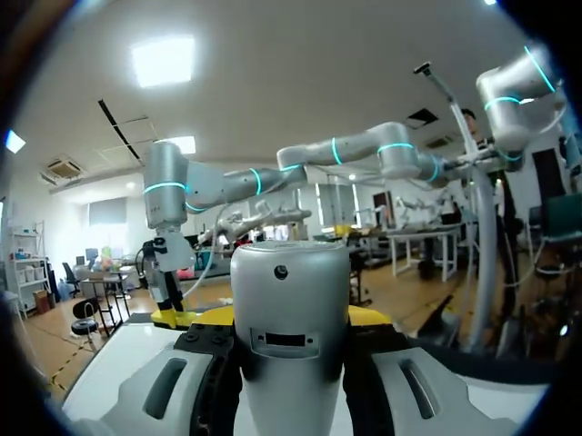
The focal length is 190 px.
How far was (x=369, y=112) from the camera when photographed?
243.8cm

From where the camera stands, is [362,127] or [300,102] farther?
[362,127]

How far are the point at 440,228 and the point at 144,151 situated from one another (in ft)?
17.239

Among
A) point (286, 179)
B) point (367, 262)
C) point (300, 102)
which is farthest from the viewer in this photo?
point (367, 262)

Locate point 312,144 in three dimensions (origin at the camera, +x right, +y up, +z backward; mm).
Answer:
(62, 297, -671)

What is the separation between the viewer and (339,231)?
183.18 inches

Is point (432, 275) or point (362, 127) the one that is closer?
point (432, 275)

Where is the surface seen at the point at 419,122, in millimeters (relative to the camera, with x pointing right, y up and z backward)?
(2257, 1872, -2602)

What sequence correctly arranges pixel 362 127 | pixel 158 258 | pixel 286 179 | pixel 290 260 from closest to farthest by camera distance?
1. pixel 290 260
2. pixel 158 258
3. pixel 286 179
4. pixel 362 127

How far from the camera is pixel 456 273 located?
221.7 centimetres

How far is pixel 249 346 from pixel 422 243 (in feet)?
12.825

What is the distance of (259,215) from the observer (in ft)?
5.025

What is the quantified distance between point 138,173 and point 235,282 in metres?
4.312

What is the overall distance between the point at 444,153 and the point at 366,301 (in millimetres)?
4127

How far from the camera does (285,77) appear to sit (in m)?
1.654

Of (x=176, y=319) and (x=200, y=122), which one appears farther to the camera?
(x=200, y=122)

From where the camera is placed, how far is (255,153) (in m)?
3.595

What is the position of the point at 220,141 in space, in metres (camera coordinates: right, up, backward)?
(-1.273, 1.419, -2.876)

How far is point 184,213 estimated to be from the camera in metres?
0.351

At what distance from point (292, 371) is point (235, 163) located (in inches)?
163.83

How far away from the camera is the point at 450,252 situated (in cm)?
253.6

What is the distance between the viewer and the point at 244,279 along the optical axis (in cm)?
7.1

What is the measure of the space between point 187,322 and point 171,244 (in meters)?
0.165
